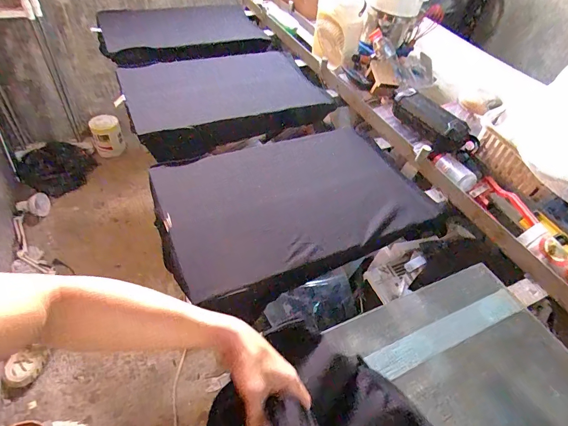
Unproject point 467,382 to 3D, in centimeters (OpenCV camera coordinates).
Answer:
(52.1, 48.1, 99.0)

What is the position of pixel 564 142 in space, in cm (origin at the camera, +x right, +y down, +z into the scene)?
(60.6, -15.1, 75.4)

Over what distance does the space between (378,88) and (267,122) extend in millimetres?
376

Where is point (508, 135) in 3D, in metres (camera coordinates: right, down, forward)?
(0.562, -0.193, 0.873)

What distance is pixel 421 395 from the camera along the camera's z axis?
101.5cm

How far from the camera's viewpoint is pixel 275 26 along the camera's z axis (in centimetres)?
146.8

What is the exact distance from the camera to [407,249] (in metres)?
1.293

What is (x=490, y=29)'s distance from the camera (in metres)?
2.106

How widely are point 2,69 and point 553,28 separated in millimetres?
2733

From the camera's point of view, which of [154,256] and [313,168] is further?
[154,256]

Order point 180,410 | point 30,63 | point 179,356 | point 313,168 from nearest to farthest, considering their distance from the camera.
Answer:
point 313,168
point 180,410
point 179,356
point 30,63

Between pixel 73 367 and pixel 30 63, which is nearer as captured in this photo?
pixel 73 367

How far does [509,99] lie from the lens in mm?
961

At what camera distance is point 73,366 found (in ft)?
4.335

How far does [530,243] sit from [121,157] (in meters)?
1.964

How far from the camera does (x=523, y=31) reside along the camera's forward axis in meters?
1.928

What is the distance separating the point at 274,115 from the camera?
3.695ft

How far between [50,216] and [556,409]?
6.844ft

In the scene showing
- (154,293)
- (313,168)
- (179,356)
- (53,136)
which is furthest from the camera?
(53,136)

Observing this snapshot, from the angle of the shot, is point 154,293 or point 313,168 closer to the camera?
point 154,293

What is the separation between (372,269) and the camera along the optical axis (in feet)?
4.132

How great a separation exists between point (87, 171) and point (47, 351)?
1.053 meters

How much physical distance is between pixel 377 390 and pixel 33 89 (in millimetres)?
2141
